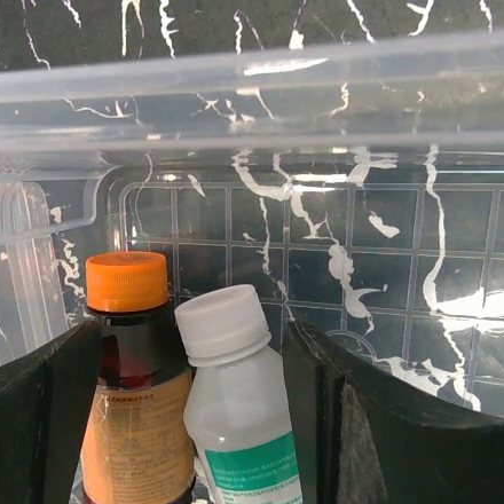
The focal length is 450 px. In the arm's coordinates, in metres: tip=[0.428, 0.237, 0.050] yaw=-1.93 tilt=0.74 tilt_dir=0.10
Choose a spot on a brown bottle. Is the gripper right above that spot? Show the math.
Brown bottle: pixel (138, 446)
Spot straight below the gripper: (191, 329)
Gap right in the image ≈ -0.016 m
Gap up in the image ≈ -0.041 m
Image right, in the arm's axes = (cos(yaw), sin(yaw)) = (cos(-1.93), sin(-1.93)) = (-0.352, -0.936)
Image up, in the arm's axes = (-sin(yaw), cos(yaw)) = (0.936, -0.352)
Move = gap right · image right + gap up · image up = -0.016 · (-0.352, -0.936) + (-0.041) · (0.936, -0.352) = (-0.033, 0.029) m
Target = tip + move = (0.428, 0.237) + (-0.033, 0.029) = (0.395, 0.266) m
Distance to move = √((-0.033)² + 0.029²) = 0.044 m
Lined up (within 0.02 m)? 0.044 ≥ 0.02, so no
